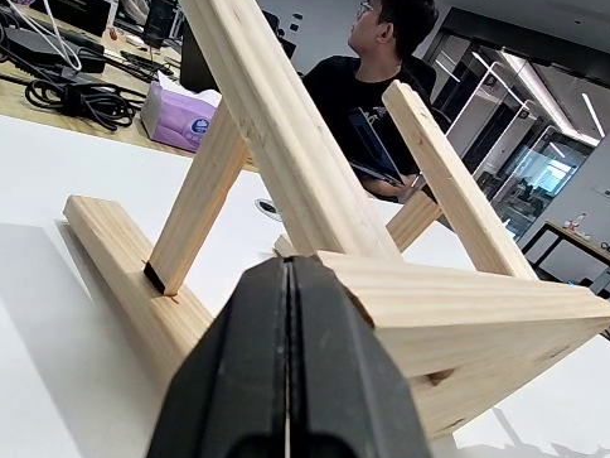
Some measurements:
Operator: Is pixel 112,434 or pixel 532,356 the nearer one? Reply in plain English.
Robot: Pixel 112,434, it seems.
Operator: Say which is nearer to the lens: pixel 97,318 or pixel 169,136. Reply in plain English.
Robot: It looks like pixel 97,318 is nearer.
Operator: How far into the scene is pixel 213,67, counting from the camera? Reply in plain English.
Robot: The depth is 15.9 cm.
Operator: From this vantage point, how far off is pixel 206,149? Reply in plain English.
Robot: 18.9 cm from the camera.
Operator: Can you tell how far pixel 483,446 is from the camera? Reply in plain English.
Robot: Looks like 28.7 cm.
